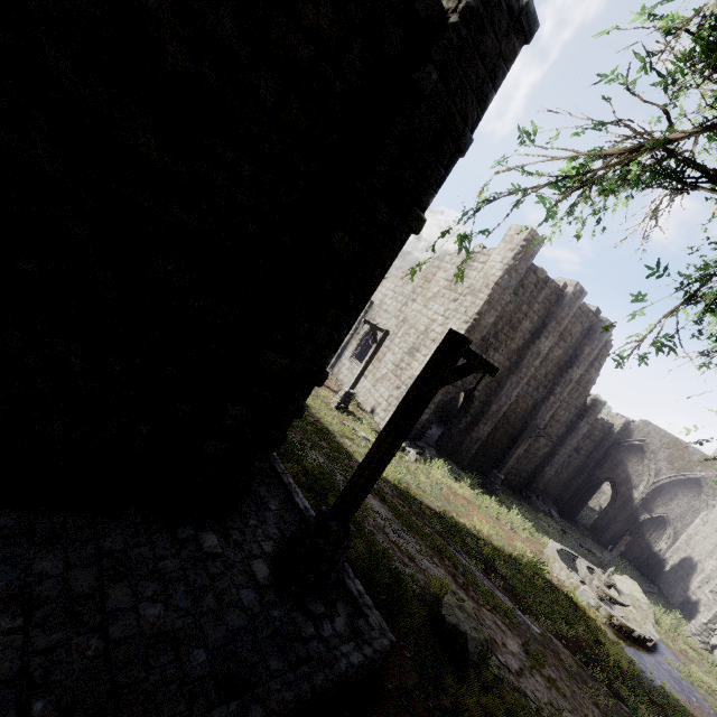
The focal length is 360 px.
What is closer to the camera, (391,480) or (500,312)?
(391,480)

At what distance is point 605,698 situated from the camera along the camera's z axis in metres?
8.66

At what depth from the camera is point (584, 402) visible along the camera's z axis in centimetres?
2517

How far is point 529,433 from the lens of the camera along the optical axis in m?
20.0

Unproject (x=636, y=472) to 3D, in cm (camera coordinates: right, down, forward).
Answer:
(2154, 880, 2773)

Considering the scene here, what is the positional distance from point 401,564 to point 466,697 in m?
2.84

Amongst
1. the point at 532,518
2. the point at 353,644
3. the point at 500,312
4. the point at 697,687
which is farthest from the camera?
the point at 532,518

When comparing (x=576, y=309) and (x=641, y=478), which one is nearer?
(x=576, y=309)

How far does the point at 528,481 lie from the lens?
2642cm

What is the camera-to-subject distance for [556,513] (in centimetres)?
2683

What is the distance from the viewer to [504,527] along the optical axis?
16.1m

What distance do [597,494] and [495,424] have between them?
37.2 metres

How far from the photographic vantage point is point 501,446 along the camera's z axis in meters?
23.2

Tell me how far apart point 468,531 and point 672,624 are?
457 inches

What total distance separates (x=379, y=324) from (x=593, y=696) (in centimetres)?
1931

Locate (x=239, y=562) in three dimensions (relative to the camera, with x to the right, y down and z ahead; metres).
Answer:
(-1.88, 3.21, 5.64)

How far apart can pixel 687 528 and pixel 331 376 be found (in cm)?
2846

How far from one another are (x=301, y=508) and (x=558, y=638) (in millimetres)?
8664

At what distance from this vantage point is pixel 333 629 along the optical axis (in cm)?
552

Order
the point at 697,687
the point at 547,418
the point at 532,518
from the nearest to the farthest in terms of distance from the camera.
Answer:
the point at 697,687
the point at 532,518
the point at 547,418

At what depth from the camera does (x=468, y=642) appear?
297 inches

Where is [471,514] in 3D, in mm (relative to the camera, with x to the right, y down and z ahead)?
(4691, 6512, 14938)
